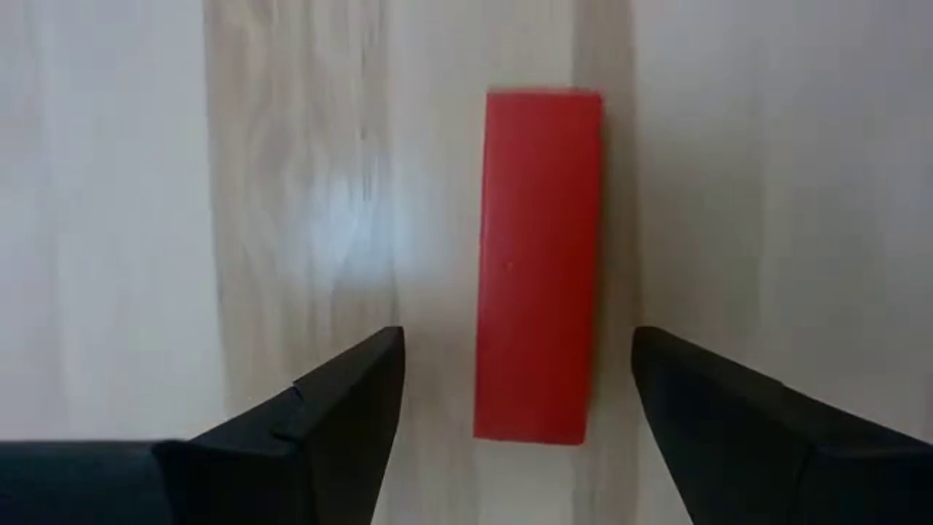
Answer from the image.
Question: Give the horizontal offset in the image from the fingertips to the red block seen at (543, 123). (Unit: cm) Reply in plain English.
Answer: For the red block seen at (543, 123): 0.5 centimeters to the right.

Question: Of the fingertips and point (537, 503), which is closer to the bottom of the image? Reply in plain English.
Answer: Point (537, 503) is nearer the bottom of the image than the fingertips.

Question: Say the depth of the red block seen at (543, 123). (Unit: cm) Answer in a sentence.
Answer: I'd say 10.0 centimeters.

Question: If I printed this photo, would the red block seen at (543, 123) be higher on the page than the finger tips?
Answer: Yes.

